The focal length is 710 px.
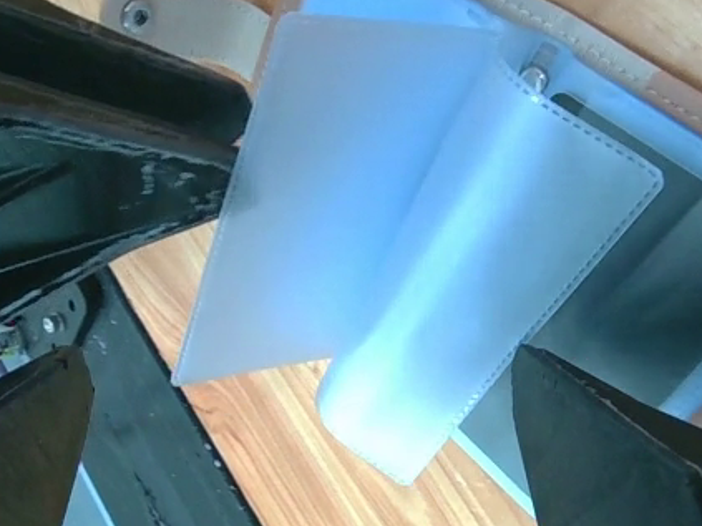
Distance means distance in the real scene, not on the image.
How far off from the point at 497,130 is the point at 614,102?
3.1 centimetres

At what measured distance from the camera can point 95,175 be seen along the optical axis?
130mm

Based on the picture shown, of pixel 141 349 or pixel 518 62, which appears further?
pixel 141 349

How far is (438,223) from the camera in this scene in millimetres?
144

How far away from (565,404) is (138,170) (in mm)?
85

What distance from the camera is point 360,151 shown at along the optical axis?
0.460 ft

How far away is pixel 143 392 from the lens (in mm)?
318

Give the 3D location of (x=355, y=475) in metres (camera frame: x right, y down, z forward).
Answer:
(0.001, 0.070, 0.234)

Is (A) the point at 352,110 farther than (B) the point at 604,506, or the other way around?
(A) the point at 352,110

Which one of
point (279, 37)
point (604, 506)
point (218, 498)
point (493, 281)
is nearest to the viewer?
point (604, 506)

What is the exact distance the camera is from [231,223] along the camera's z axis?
0.142 meters

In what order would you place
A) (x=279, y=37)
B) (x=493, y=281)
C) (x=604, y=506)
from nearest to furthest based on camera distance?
(x=604, y=506) < (x=279, y=37) < (x=493, y=281)

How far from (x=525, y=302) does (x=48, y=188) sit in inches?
3.74

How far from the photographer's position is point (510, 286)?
0.143 meters

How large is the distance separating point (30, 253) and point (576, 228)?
10.7 cm

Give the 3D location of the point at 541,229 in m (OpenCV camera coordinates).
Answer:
(0.036, -0.006, 0.137)

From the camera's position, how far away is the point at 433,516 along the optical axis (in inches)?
8.42

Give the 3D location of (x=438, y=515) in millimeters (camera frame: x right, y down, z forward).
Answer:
(26, 75, 212)

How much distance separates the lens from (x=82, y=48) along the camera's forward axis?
5.31 inches

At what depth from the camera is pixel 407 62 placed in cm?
13.6

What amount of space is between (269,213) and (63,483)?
64 millimetres

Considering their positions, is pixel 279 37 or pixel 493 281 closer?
pixel 279 37
